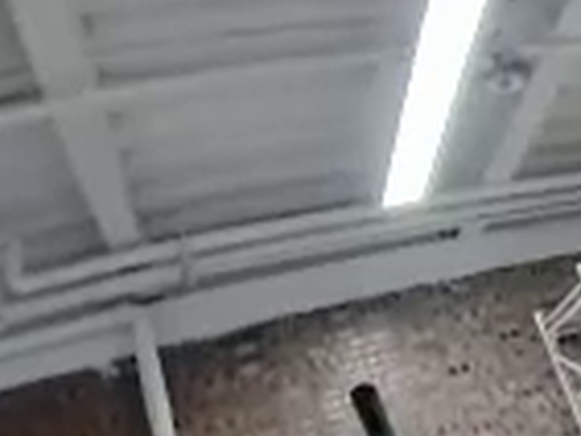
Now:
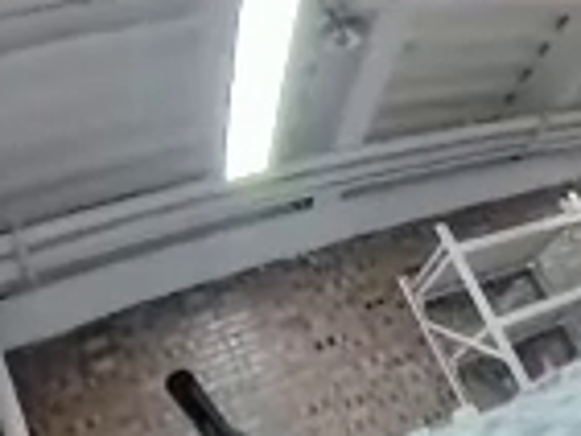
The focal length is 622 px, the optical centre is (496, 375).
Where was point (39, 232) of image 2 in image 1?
[203, 240]
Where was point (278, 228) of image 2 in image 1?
[424, 255]
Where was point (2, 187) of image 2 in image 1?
[173, 195]
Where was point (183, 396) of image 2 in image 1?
[364, 410]
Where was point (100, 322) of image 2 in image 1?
[250, 330]
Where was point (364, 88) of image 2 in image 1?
[519, 128]
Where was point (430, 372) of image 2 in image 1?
[557, 405]
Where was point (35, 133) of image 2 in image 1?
[207, 149]
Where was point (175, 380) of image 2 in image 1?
[360, 392]
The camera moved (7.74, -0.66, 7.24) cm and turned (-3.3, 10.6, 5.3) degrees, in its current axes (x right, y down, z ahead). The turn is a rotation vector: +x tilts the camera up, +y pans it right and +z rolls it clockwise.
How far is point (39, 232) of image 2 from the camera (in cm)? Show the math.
In image 1: (203, 240)
Lens distortion: too large to triangulate
Depth by eye: about 228.9 cm
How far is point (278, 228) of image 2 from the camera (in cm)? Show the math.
In image 1: (424, 255)
Lens distortion: too large to triangulate
Depth by eye: about 332.6 cm
